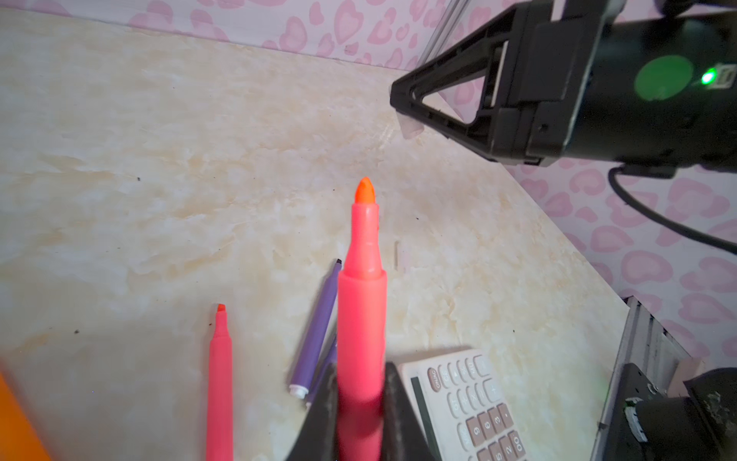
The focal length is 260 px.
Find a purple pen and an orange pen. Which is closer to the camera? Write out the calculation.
Purple pen: at (308, 359), depth ≈ 21.1 cm
Orange pen: at (362, 279), depth ≈ 7.2 cm
Compare the depths: 7.2 < 21.1
Closer to the camera: orange pen
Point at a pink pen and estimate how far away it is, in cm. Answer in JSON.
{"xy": [221, 370], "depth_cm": 18.3}
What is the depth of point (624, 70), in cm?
10.6
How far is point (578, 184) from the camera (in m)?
0.58
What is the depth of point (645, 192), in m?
0.51
